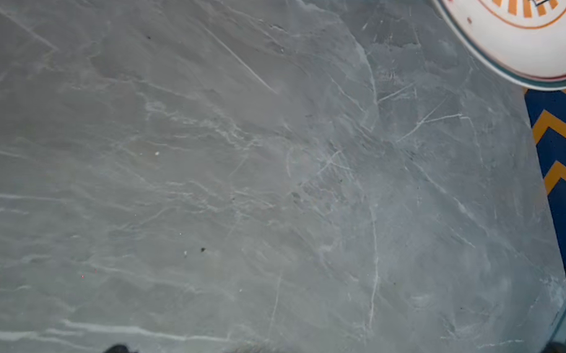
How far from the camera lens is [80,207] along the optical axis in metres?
0.209

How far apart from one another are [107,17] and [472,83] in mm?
416

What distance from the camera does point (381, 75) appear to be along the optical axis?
1.195 ft

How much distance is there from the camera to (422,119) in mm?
399

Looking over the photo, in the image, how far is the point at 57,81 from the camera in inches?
8.18

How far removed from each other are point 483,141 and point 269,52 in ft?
1.061

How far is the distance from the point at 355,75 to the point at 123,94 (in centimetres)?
18.8

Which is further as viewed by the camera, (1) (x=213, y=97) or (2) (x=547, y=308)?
(2) (x=547, y=308)

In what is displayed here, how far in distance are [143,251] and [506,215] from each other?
442 mm

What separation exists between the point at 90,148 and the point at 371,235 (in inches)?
8.26

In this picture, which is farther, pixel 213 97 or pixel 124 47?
pixel 213 97

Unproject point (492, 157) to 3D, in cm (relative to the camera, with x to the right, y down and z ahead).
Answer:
(26.3, -2.2, 49.1)

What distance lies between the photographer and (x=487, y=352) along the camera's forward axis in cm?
42.9

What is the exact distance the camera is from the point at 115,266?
21.7 centimetres

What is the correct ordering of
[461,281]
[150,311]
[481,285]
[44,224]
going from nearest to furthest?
[44,224]
[150,311]
[461,281]
[481,285]

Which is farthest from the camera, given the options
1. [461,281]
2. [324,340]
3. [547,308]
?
[547,308]

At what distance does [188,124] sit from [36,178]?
7.6 cm

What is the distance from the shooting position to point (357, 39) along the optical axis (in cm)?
34.7

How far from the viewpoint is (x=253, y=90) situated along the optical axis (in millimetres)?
276

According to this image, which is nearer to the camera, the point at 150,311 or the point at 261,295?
the point at 150,311

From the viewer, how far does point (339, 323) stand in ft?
0.995

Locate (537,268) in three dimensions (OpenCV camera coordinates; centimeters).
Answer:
(34.5, 11.6, 53.7)

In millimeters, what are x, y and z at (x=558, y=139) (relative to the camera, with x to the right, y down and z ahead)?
(459, -57, 636)
